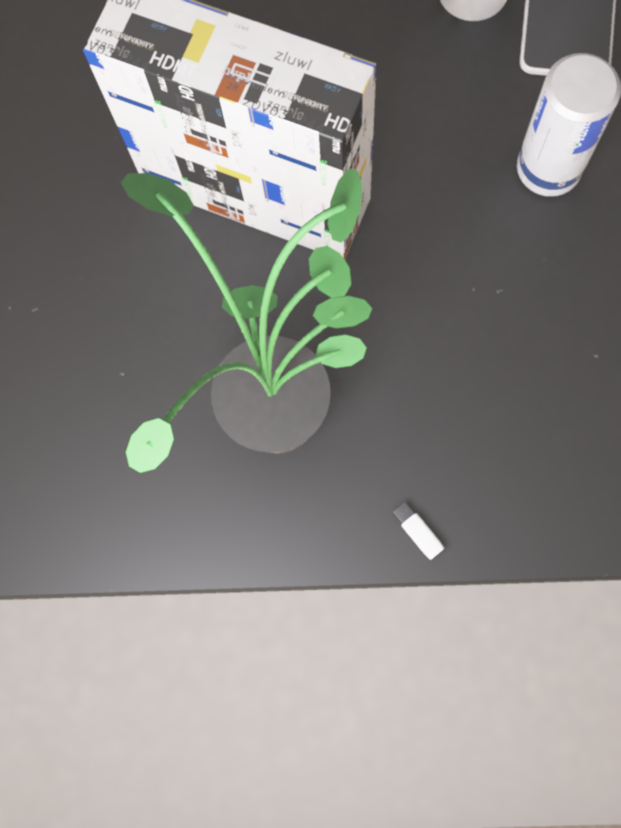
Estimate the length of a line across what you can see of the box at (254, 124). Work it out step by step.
True size ≈ 21.4 cm
Edges: (91, 68), (371, 165)
Size in pixels = √((371 - 91)² + (165 - 68)²) = 296 px
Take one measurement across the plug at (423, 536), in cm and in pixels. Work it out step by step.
True size ≈ 4.6 cm
Edges: (398, 506), (437, 553)
Size in pixels = √((437 - 398)² + (553 - 506)²) = 61 px
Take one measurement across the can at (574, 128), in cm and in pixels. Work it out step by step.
True size ≈ 5.2 cm
Edges: (535, 108), (598, 140)
Size in pixels = √((598 - 535)² + (140 - 108)²) = 71 px
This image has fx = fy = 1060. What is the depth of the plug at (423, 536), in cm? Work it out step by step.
Distance from the camera = focal length · true size / size in pixels = 1060 · 4.6 / 61 = 79.9 cm
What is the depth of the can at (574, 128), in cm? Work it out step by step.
Distance from the camera = focal length · true size / size in pixels = 1060 · 5.2 / 71 = 77.6 cm
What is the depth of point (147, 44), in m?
0.672
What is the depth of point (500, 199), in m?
0.865
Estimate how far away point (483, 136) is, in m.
0.877
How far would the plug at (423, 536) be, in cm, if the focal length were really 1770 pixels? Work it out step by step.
Distance from the camera = focal length · true size / size in pixels = 1770 · 4.6 / 61 = 133.5 cm
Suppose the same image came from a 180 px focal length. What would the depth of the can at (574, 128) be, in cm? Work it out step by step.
Distance from the camera = focal length · true size / size in pixels = 180 · 5.2 / 71 = 13.2 cm
